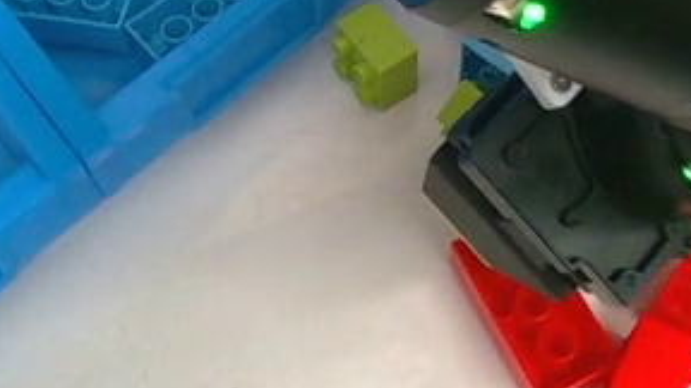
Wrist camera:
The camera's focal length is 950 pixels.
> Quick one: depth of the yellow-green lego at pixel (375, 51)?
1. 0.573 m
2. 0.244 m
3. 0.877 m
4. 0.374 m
4. 0.374 m
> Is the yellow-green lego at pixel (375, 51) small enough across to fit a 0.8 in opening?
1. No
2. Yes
1. No
